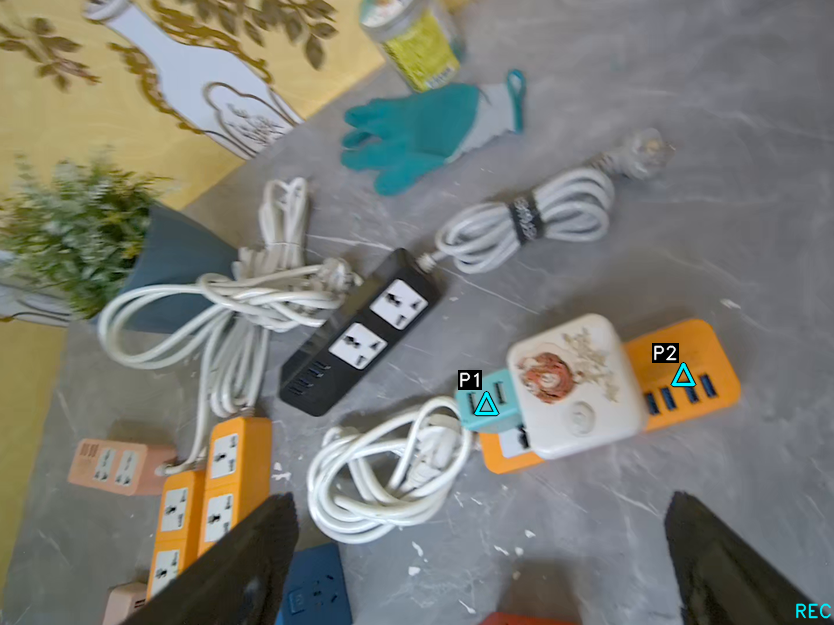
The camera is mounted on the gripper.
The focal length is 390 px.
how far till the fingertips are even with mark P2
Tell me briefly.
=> Along the tool axis, mark P2 sits beyond the tool tip by 4.8 inches.
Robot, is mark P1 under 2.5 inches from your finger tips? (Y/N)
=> N
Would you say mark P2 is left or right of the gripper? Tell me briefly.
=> To reach mark P2, the hand has to go right.
